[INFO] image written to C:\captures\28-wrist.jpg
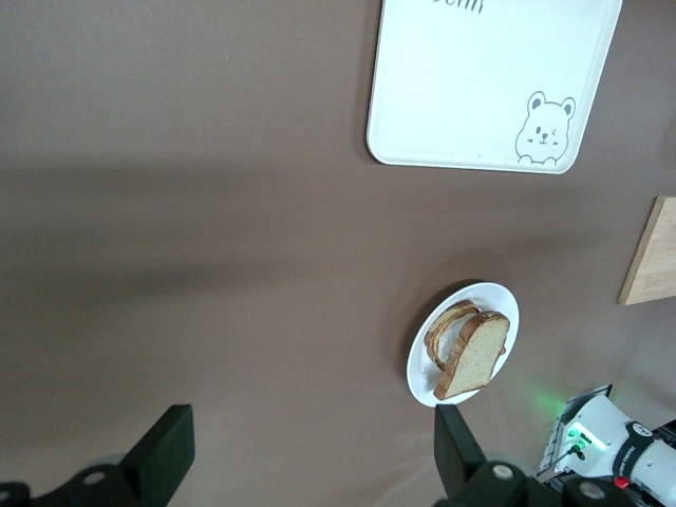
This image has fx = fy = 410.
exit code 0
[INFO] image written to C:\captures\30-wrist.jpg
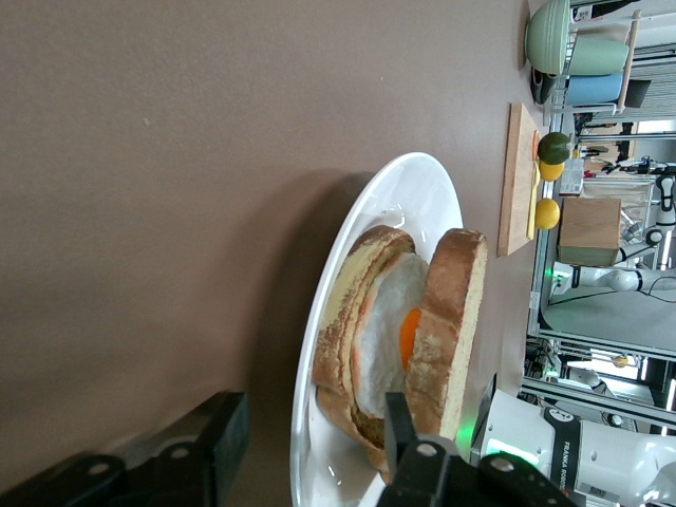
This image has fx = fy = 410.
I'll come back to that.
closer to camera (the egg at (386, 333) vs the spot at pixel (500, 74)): the egg at (386, 333)
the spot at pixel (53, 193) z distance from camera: 97 millimetres
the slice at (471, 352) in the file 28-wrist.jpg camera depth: 595 millimetres
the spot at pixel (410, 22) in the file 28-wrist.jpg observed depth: 444 millimetres
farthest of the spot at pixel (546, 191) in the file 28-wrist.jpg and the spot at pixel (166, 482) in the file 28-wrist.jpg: the spot at pixel (546, 191) in the file 28-wrist.jpg
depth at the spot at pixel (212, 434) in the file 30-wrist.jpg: 126 millimetres
